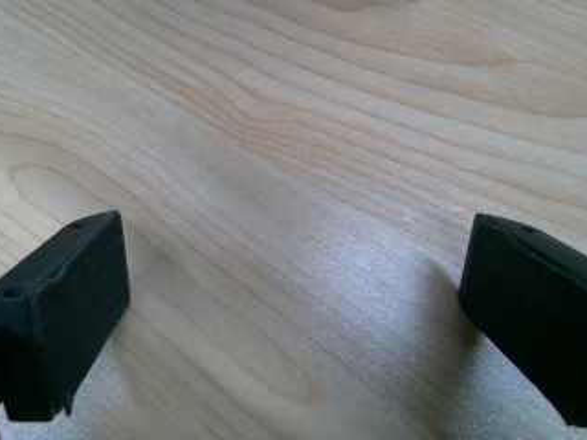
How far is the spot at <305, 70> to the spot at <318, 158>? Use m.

0.036 metres

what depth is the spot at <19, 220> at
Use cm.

10.4 centimetres

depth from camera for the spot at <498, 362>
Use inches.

3.9 inches

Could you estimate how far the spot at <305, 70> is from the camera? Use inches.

5.3 inches

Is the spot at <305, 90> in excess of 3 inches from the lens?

Yes

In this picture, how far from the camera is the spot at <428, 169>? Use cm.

12.0 centimetres

